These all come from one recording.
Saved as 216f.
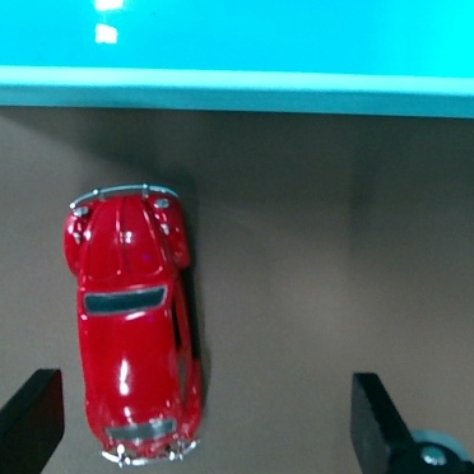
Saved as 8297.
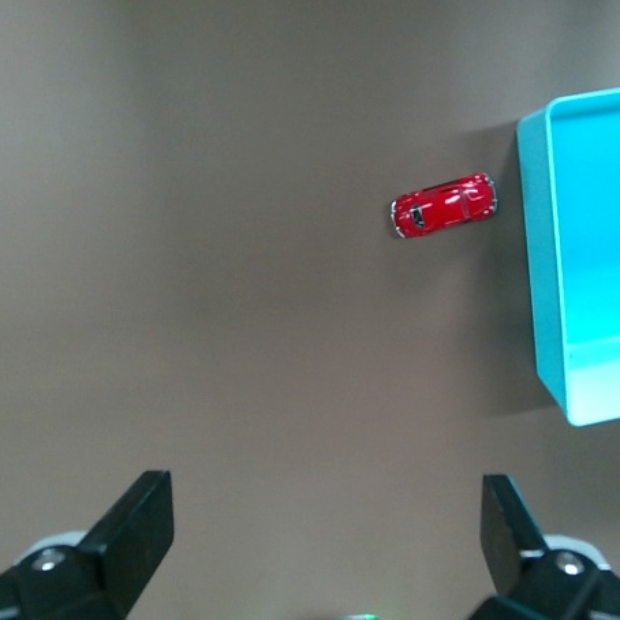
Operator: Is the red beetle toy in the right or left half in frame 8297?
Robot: right
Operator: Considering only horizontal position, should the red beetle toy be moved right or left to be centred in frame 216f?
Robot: right
